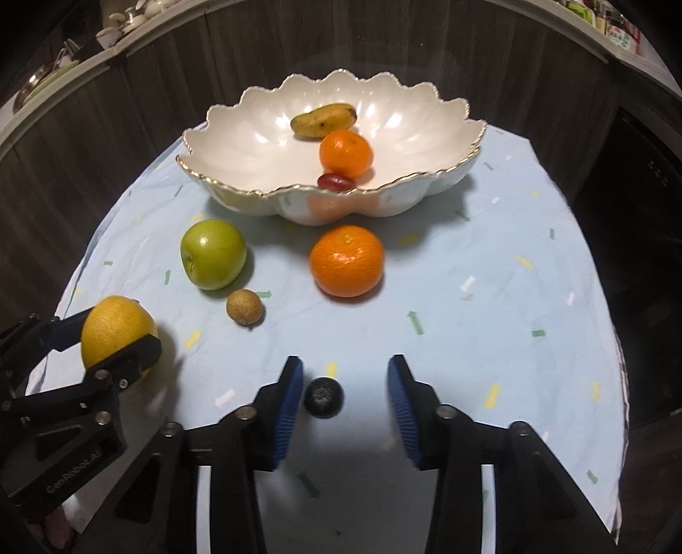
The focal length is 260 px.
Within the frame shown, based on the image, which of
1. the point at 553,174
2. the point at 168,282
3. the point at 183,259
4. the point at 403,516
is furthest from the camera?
the point at 553,174

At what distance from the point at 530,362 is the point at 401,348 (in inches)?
3.46

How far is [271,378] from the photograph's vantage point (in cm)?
14.0

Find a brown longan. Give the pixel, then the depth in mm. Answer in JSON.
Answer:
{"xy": [244, 307], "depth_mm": 146}

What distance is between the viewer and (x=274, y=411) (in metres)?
0.082

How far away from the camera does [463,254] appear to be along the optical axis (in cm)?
17.9

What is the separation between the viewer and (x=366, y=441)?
121 mm

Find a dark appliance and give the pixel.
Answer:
(640, 213)

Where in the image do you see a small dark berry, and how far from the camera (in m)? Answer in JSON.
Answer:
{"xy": [323, 396], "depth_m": 0.124}

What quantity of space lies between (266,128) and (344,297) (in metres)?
0.246

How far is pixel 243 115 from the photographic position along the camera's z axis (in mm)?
244

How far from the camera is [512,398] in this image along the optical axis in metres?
0.124

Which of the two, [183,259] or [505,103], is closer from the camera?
[183,259]

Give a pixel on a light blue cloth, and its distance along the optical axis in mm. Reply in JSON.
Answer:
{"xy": [490, 298], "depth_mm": 159}

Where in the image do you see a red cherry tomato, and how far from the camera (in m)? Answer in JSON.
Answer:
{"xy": [336, 181], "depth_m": 0.195}

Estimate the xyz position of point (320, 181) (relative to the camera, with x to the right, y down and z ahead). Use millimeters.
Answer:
(-20, -92, 200)

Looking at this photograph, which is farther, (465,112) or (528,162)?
(528,162)

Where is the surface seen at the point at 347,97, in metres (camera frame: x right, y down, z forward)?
(0.003, -0.255, 0.271)

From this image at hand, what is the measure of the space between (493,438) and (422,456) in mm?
26

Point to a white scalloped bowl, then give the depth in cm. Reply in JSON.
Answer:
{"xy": [239, 141], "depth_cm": 24.4}

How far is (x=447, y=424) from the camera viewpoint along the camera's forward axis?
69 millimetres

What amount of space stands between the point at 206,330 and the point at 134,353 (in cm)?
5.8

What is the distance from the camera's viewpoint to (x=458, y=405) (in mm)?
127
